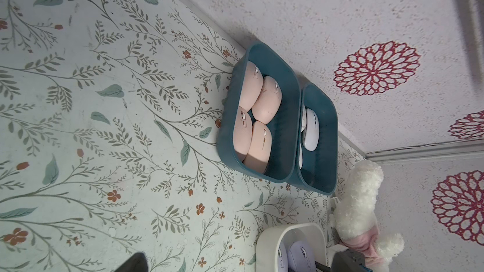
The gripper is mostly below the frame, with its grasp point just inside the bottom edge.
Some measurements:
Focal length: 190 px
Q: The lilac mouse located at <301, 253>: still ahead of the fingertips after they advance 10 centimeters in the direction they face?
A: yes
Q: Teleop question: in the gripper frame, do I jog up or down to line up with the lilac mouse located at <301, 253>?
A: down
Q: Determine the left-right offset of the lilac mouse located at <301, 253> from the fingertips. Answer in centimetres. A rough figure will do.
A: right 12 centimeters
